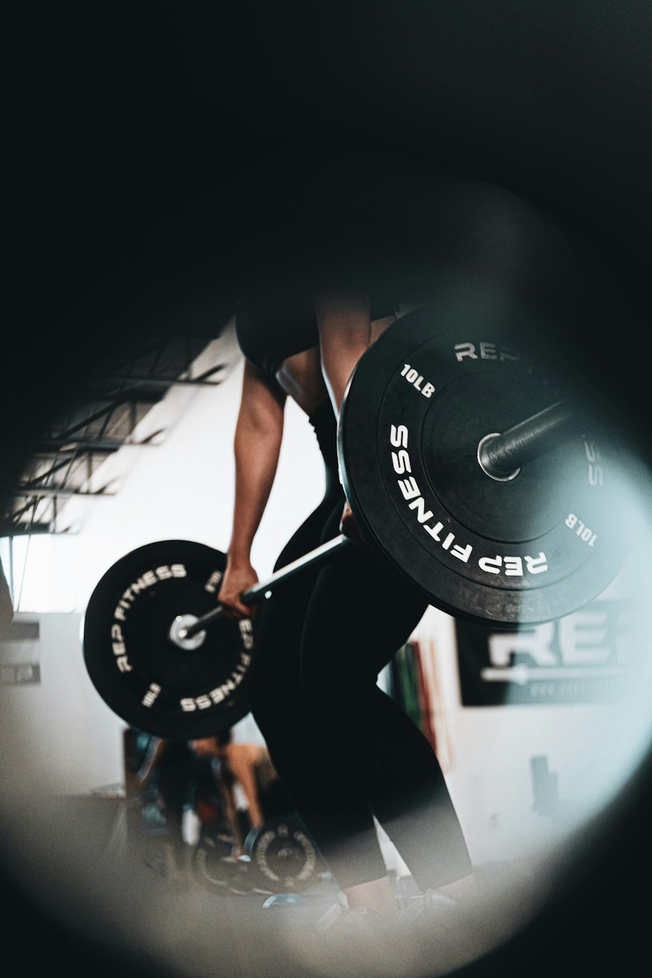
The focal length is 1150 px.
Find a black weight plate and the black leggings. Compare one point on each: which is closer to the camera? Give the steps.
Black weight plate: pixel (446, 482), depth ~ 161.0 cm
Black leggings: pixel (349, 713), depth ~ 186.8 cm
Compare the depths: 161.0 < 186.8
Answer: black weight plate
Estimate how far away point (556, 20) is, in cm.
170.5
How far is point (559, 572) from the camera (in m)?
1.62
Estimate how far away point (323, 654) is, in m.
1.88
